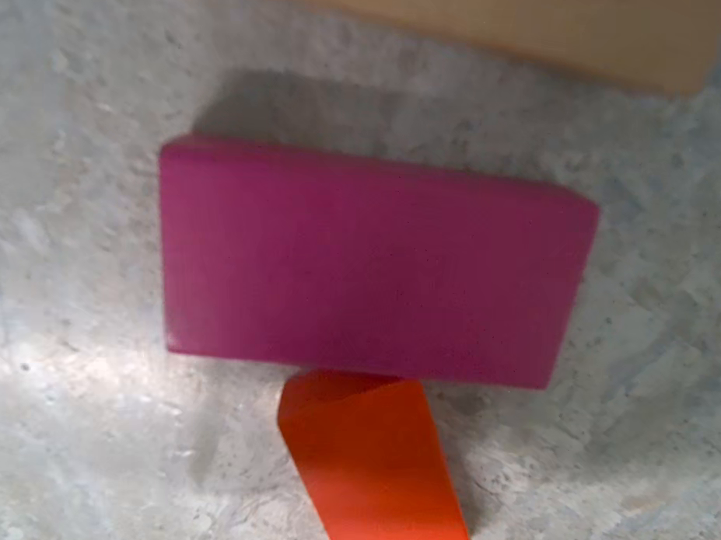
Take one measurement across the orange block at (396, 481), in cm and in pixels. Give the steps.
True size ≈ 2.4 cm
Opposite edges: (315, 507), (445, 466)
Apparent size = √((445 - 315)² + (507 - 466)²) = 136 px
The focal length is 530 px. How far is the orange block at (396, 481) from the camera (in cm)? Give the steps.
Distance from the camera = focal length · true size / apparent size = 530 · 2.4 / 136 = 9.4 cm
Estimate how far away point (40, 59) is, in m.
0.08
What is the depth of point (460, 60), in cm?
8.1
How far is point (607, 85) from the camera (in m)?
0.08
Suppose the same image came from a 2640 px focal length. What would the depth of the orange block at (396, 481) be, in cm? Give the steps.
Distance from the camera = focal length · true size / apparent size = 2640 · 2.4 / 136 = 46.6 cm
